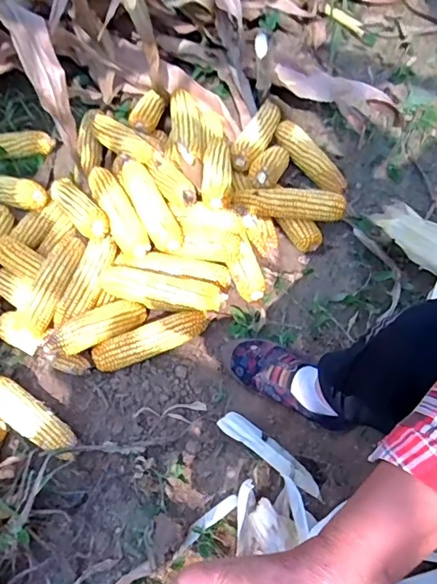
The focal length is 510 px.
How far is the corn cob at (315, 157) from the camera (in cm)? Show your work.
Opposite edges: (278, 124), (343, 194)
Actual size ≈ 18.8 cm
Size in pixels = √((343 − 278)² + (194 − 124)²) = 96 px
Distance = focal length × actual size ÷ size in pixels = 510 × 18.8 ÷ 96 = 99.9 cm
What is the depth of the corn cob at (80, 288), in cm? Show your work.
Opposite edges: (100, 240), (58, 328)
Actual size ≈ 16.2 cm
Size in pixels = √((100 − 58)² + (328 − 240)²) = 98 px
Distance = focal length × actual size ÷ size in pixels = 510 × 16.2 ÷ 98 = 84.3 cm
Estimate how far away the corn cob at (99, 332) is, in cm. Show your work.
Opposite edges: (39, 352), (142, 304)
Actual size ≈ 18.4 cm
Size in pixels = √((142 − 39)² + (352 − 304)²) = 114 px
Distance = focal length × actual size ÷ size in pixels = 510 × 18.4 ÷ 114 = 82.3 cm
